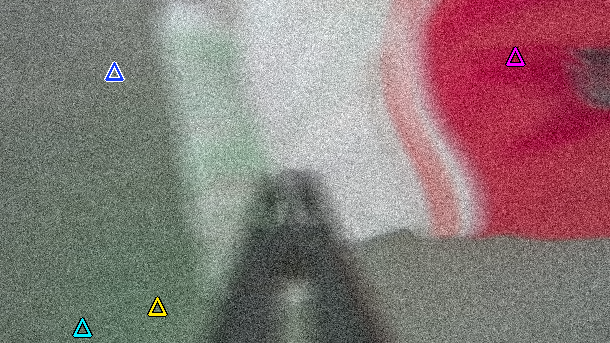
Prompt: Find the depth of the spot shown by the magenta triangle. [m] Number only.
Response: 0.135

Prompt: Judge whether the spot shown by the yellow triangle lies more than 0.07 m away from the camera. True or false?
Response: True

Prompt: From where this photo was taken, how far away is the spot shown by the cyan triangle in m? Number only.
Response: 0.123

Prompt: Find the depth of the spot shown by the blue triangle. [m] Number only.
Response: 0.120

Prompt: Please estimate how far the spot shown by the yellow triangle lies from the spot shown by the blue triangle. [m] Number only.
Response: 0.084

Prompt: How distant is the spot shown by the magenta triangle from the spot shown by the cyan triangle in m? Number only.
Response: 0.182

